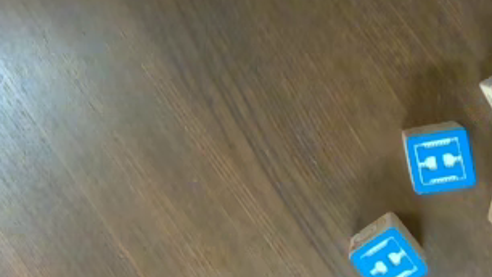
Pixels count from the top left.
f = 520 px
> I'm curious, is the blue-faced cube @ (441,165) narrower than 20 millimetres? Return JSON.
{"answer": false}
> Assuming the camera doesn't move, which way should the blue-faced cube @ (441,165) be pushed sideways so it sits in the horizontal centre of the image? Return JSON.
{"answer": "left"}
